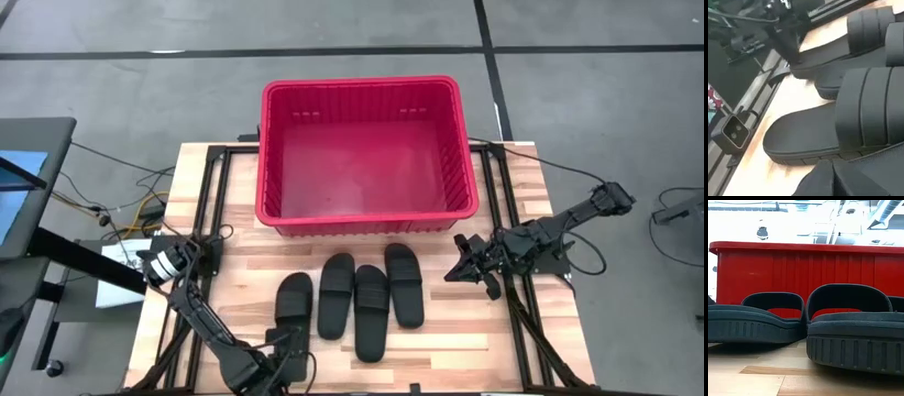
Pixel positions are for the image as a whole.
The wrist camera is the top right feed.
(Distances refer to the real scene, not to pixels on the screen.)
The spot at (851,123) to the spot at (774,192), how far?
Approximately 129 mm
camera distance: the spot at (882,121) less than the spot at (786,11)?
Yep
Of the spot at (791,184) and the spot at (880,156), is the latter farther from the camera?
Nope
Out of the spot at (774,192) and the spot at (851,123), which one is the farther away?
The spot at (774,192)
